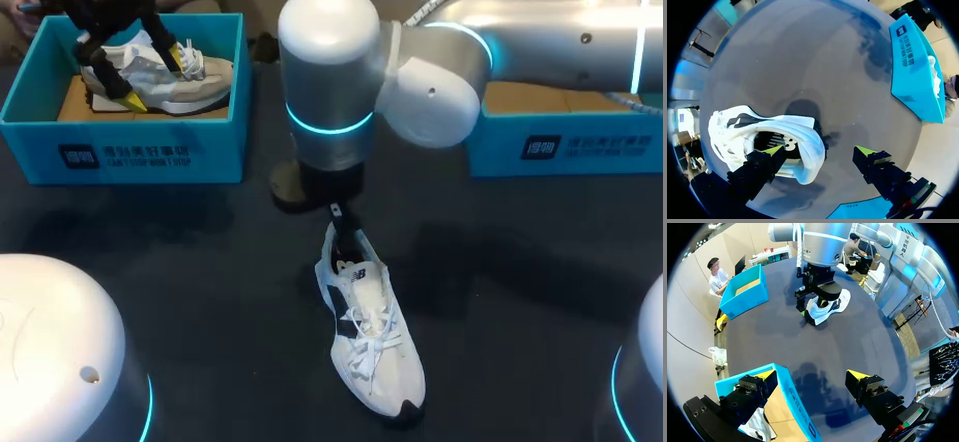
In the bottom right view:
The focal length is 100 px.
the depth at the white shoe at pixel x=826, y=307? Reply in plain English.
From the lens, the white shoe at pixel x=826, y=307 is about 38.2 centimetres away.
the depth at the box wall at pixel x=797, y=405? Reply in plain English.
From the lens, the box wall at pixel x=797, y=405 is about 23.5 centimetres away.
the depth at the spot at x=842, y=336? Reply in plain English.
From the lens, the spot at x=842, y=336 is about 42.3 centimetres away.
